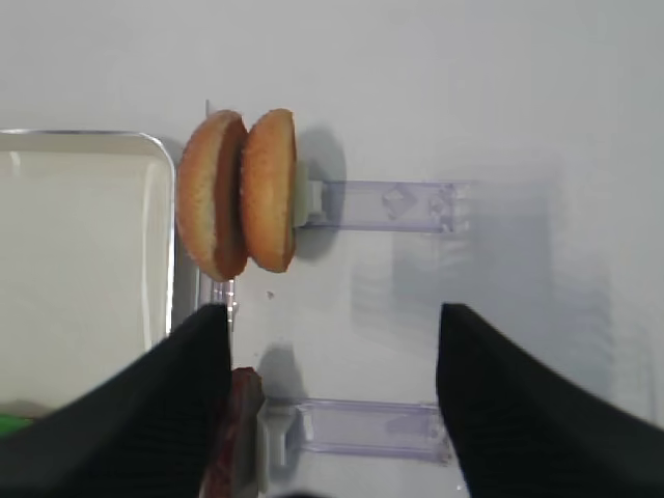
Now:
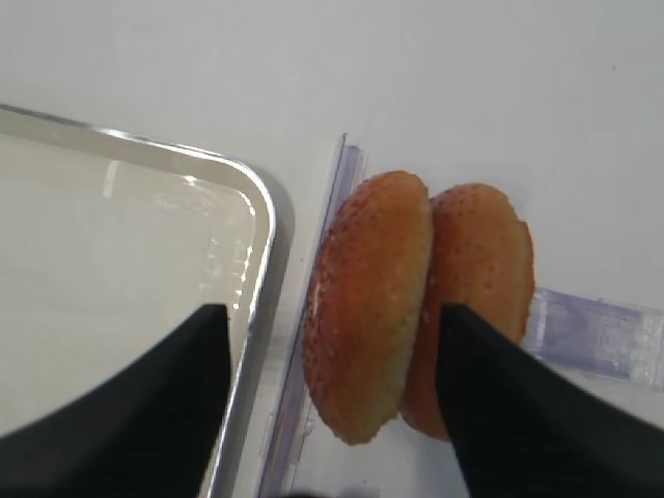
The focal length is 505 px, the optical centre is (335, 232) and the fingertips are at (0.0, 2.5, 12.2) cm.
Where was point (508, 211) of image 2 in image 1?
[283, 119]
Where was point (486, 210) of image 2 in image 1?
[268, 121]
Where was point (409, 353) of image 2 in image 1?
[211, 203]
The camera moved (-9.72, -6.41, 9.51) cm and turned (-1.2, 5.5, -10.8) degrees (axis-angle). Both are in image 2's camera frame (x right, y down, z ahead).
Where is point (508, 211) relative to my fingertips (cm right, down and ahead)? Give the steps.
In image 1: (283, 119)
Lens distortion: small
Without the rotation = (283, 119) rotated by (1.2, -5.5, 10.8) degrees = (257, 94)
Parallax in x = 257 − 508 = -251 px
Pixels from centre = 257 − 335 = -78 px
Depth = (focal length × move right − pixels from centre × move ahead) ÷ parallax = (505 × (-9.72) − (-78) × 9.51) ÷ (-251) = (-4908.6 − (-741.78)) ÷ (-251) = -4166.82 ÷ (-251) = 16.6 cm
Right of the camera = (x − centre x) × depth ÷ focal length = (508 − 335) × 16.6 ÷ 505 = 5.7 cm
Down from the camera = (y − centre y) × depth ÷ focal length = (211 − 232) × 16.6 ÷ 505 = -0.7 cm
Offset = (right, down, depth) − fingertips = (5.7, -0.7, 16.6) − (0.0, 2.5, 12.2) = (5.7, -3.2, 4.4) cm
Between the fingers? no
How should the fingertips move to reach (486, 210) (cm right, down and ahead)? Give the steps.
In image 1: (268, 121)
Lens distortion: small
Without the rotation = (268, 121) rotated by (1.2, -5.5, 10.8) degrees = (241, 93)
Parallax in x = 241 − 486 = -245 px
Pixels from centre = 241 − 335 = -94 px
Depth = (focal length × move right − pixels from centre × move ahead) ÷ parallax = (505 × (-9.72) − (-94) × 9.51) ÷ (-245) = (-4908.6 − (-893.94)) ÷ (-245) = -4014.66 ÷ (-245) = 16.4 cm
Right of the camera = (x − centre x) × depth ÷ focal length = (486 − 335) × 16.4 ÷ 505 = 4.9 cm
Down from the camera = (y − centre y) × depth ÷ focal length = (210 − 232) × 16.4 ÷ 505 = -0.7 cm
Offset = (right, down, depth) − fingertips = (4.9, -0.7, 16.4) − (0.0, 2.5, 12.2) = (4.9, -3.2, 4.2) cm
Between the fingers? no
